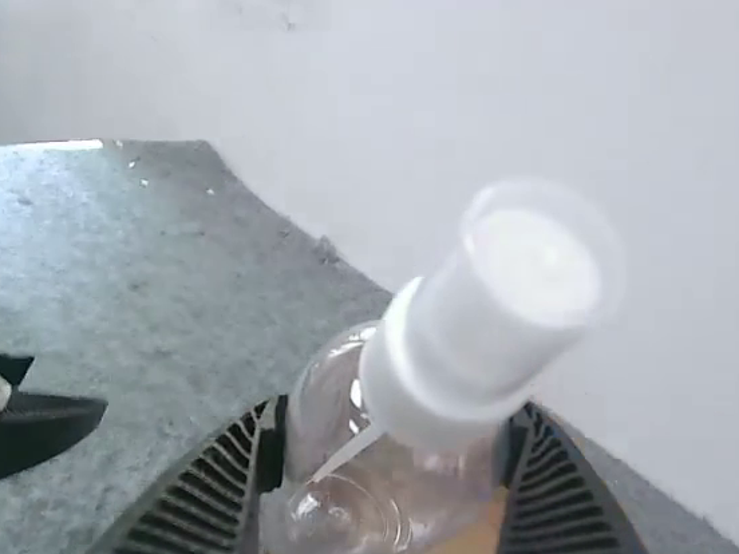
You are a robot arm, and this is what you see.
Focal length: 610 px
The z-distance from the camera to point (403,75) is 21.9in.
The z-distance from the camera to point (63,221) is 21.3in.
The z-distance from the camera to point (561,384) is 21.3in.
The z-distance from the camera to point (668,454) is 19.3in.
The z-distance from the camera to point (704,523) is 18.7in.
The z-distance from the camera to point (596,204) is 19.0in.
